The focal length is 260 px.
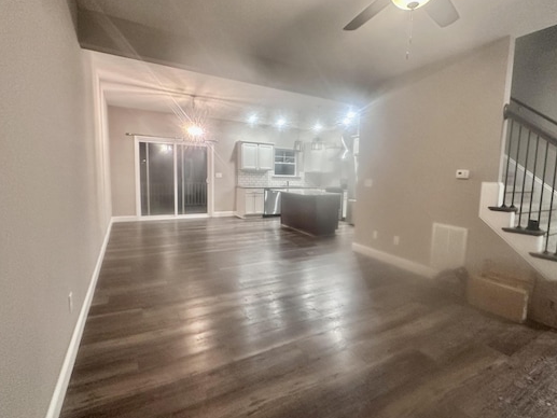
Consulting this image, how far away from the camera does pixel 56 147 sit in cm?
152

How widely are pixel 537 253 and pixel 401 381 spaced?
1812 mm

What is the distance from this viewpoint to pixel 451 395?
1397mm

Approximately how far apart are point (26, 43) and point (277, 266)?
2.90m

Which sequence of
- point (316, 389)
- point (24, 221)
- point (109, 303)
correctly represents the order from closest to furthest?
point (24, 221) < point (316, 389) < point (109, 303)

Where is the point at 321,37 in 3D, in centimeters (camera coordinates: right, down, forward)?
(45, -175, 254)

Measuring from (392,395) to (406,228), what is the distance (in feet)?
7.80

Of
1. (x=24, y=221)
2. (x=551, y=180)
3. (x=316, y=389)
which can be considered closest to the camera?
(x=24, y=221)

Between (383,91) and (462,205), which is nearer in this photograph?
(462,205)

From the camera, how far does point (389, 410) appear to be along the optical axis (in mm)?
1320

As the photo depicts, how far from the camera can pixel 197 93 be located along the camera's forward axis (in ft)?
15.8

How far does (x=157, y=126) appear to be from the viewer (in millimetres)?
6636

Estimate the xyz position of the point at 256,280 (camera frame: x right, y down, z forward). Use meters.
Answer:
(-0.23, 0.80, 2.96)

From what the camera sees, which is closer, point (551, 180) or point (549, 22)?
point (549, 22)

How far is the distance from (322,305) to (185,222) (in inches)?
194

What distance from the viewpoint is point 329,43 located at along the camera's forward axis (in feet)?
8.72

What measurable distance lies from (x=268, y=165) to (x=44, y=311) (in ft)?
22.3

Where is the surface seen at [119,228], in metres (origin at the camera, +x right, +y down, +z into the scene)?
(-3.34, 0.41, 5.66)

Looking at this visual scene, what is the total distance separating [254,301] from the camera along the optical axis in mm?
2480

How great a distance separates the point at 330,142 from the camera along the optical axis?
8.25 m

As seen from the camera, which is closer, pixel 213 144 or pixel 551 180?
pixel 551 180

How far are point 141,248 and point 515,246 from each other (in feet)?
15.7

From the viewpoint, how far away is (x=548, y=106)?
114 inches
